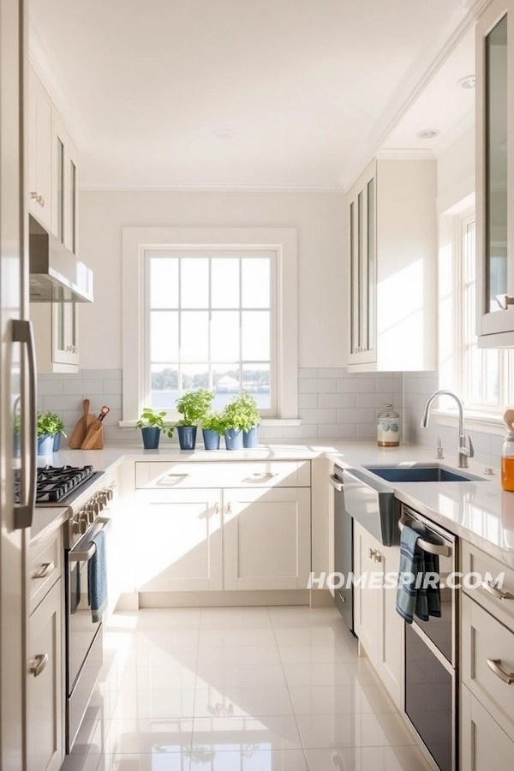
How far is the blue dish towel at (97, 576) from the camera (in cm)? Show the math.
Opposite edges: (97, 532), (97, 622)
True size ~ 35.6 cm
Size in pixels = 622 - 532 = 90 px
Focal length ~ 660 px
Depth = focal length * true size / size in pixels = 660 * 35.6 / 90 = 261.1 cm
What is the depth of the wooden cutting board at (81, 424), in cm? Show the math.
Opposite edges: (89, 399), (71, 449)
True size ~ 33.2 cm
Size in pixels = sqrt((89 - 71)**2 + (449 - 399)**2) = 53 px
Depth = focal length * true size / size in pixels = 660 * 33.2 / 53 = 413.4 cm
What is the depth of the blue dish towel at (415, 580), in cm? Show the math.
Opposite edges: (411, 527), (410, 624)
True size ~ 31.1 cm
Size in pixels = sqrt((411 - 410)**2 + (624 - 527)**2) = 97 px
Depth = focal length * true size / size in pixels = 660 * 31.1 / 97 = 211.6 cm
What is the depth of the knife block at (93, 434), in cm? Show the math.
Opposite edges: (93, 418), (93, 450)
True size ~ 19.2 cm
Size in pixels = 450 - 418 = 32 px
Depth = focal length * true size / size in pixels = 660 * 19.2 / 32 = 396.0 cm
